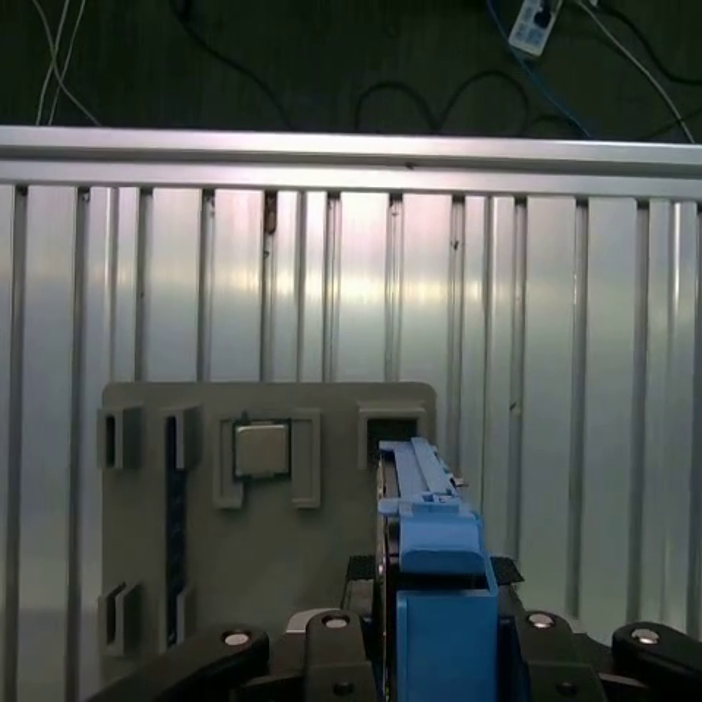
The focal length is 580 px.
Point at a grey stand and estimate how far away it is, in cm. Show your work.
Pixel: (268, 514)
Edges: (267, 383), (270, 628)
Span in the image = sqrt((270 - 267)**2 + (628 - 383)**2) = 245 px
Real span ~ 15.4 cm
Distance from the camera = focal length * real span / span in the image = 580 * 15.4 / 245 = 36.5 cm
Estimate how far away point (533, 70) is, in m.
1.202
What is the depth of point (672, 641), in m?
0.106
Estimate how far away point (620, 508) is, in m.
0.369
